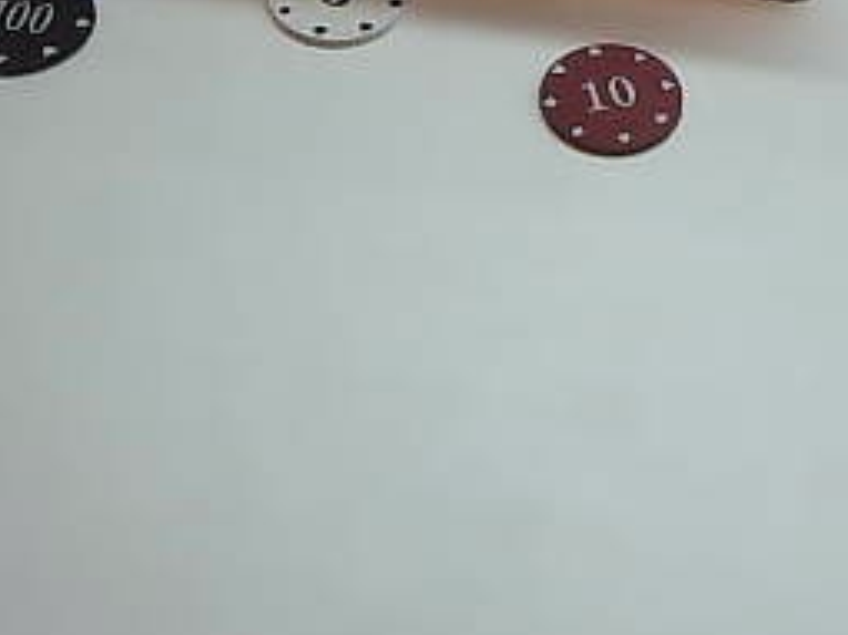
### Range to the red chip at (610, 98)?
0.405 metres.

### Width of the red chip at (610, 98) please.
I'd estimate 0.038 metres.

